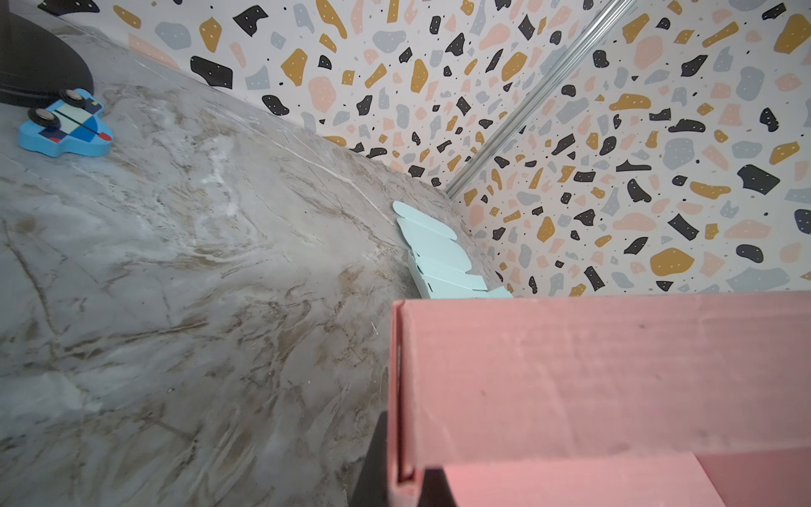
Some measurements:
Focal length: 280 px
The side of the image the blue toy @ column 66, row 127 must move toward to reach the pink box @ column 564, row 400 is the right.
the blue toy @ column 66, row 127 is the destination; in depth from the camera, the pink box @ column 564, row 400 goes farther
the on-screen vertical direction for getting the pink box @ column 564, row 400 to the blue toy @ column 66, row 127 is up
